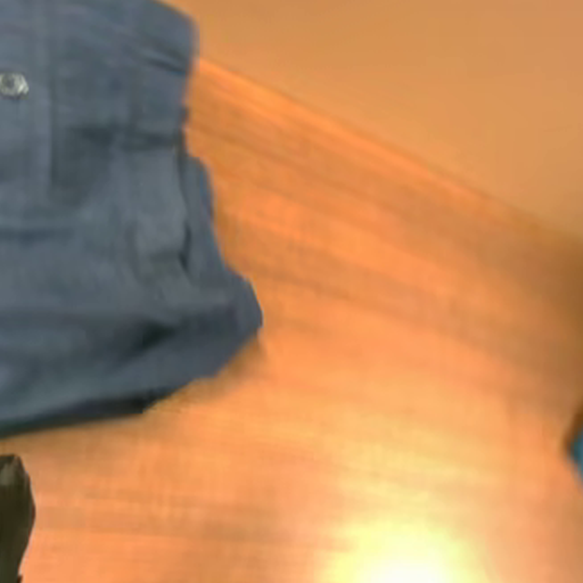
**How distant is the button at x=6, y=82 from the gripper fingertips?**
306 millimeters

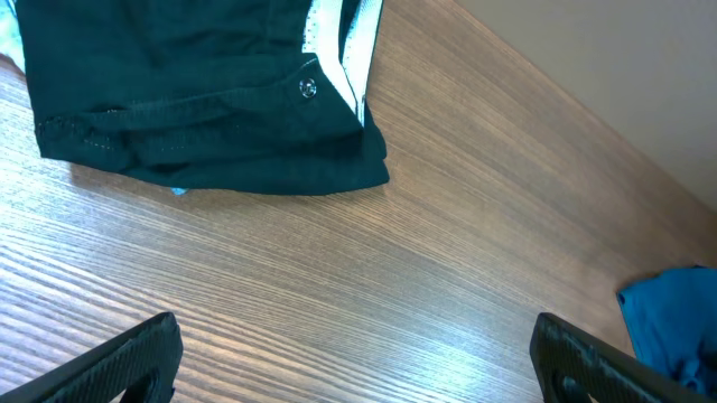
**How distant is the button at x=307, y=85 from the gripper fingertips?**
223 millimeters

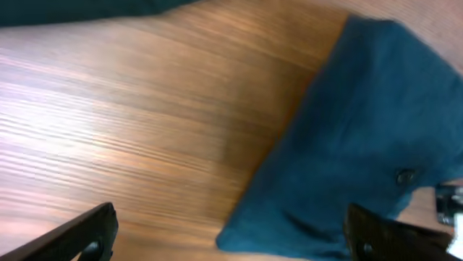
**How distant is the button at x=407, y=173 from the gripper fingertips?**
305 millimeters

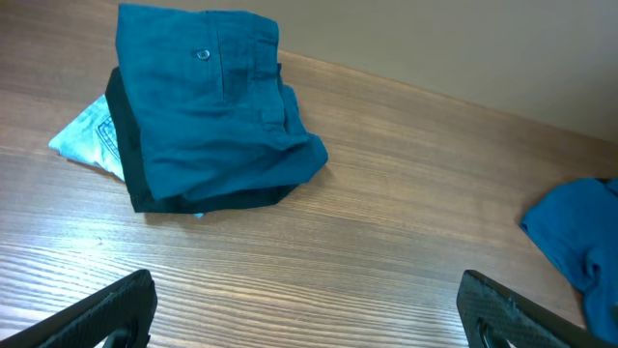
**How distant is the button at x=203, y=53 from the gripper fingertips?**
398 millimeters

